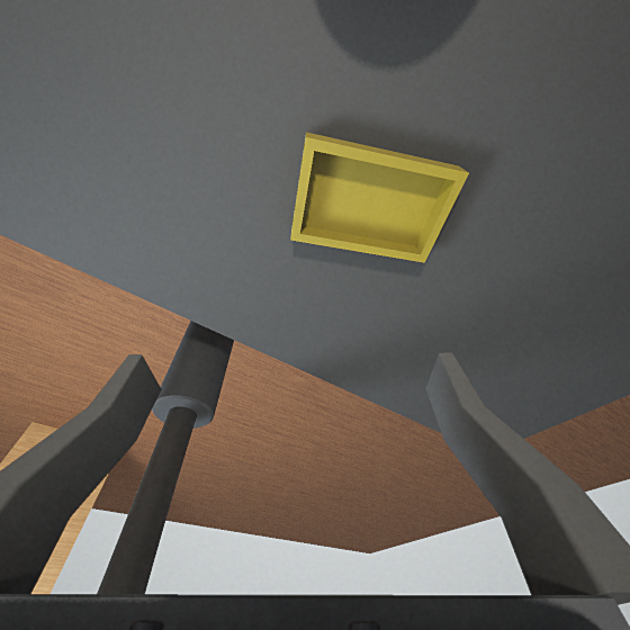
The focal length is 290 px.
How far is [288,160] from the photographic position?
237 millimetres

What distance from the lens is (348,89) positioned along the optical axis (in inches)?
8.21

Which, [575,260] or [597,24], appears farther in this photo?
[575,260]

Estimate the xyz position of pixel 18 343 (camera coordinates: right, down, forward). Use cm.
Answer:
(-161.3, 15.6, 159.3)

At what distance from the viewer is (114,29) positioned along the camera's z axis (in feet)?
0.612

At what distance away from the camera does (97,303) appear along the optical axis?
1.425m

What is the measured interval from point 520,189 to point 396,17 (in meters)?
0.166

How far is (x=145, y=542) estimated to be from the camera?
29.5 centimetres

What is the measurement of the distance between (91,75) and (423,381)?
0.471m

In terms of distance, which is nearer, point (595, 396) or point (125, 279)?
point (125, 279)

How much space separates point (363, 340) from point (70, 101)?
0.343 m

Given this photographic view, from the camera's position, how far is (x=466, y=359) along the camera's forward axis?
0.403m

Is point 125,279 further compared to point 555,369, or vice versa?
point 555,369

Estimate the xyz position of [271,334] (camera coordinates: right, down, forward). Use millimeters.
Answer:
(-54, 25, 365)

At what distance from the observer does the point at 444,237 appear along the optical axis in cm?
28.4

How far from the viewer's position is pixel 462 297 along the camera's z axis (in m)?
0.333

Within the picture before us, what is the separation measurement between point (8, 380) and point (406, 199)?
2.546 meters
